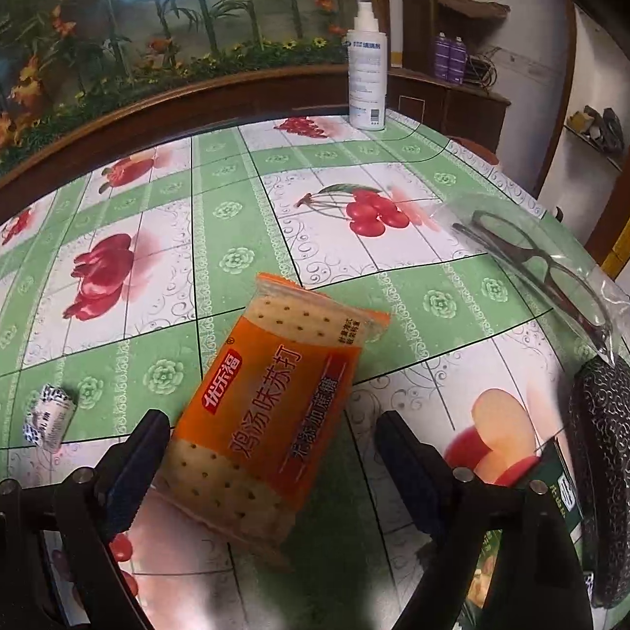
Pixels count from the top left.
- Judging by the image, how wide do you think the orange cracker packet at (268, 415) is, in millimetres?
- About 55 mm across.
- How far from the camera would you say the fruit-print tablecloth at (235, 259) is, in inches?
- Roughly 7.2 in from the viewpoint.
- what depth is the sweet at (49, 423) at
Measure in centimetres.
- 11.8 cm from the camera.
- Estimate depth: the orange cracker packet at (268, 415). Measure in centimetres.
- Its depth is about 10.7 cm.
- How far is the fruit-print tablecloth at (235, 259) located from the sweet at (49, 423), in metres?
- It comes to 0.144 m.
